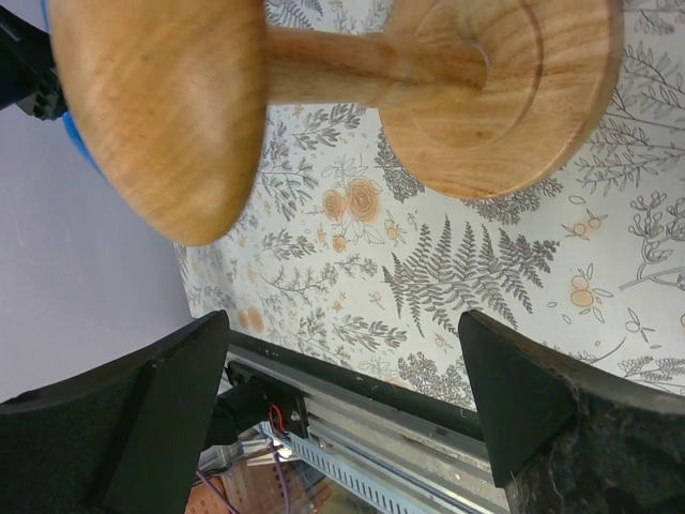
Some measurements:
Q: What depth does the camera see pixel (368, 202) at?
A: Roughly 37.3 cm.
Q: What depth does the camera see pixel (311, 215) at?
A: Roughly 43.8 cm.
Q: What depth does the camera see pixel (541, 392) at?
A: Roughly 8.8 cm.
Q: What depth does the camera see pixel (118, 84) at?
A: Roughly 10.5 cm.
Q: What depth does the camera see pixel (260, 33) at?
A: Roughly 9.4 cm.
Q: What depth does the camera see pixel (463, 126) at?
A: Roughly 25.7 cm.
